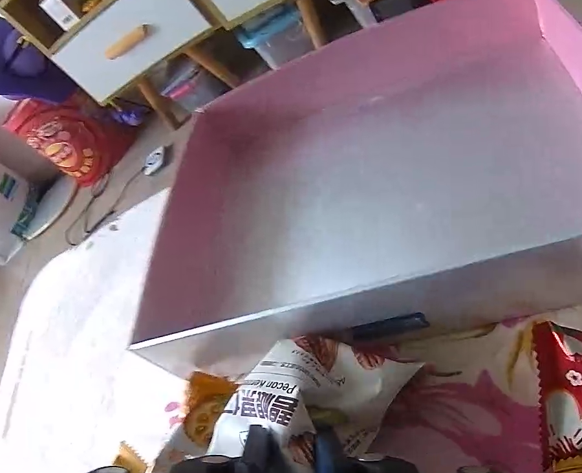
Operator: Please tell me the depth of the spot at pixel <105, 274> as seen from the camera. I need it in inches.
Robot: 14.9 in.
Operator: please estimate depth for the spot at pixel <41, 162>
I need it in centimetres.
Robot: 158.8 cm.
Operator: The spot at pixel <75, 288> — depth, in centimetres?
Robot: 39.7 cm.
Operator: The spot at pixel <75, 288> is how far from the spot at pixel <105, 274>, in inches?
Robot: 1.8 in.
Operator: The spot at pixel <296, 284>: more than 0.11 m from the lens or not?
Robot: Yep.
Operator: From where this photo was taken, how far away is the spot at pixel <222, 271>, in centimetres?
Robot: 29.0 cm.
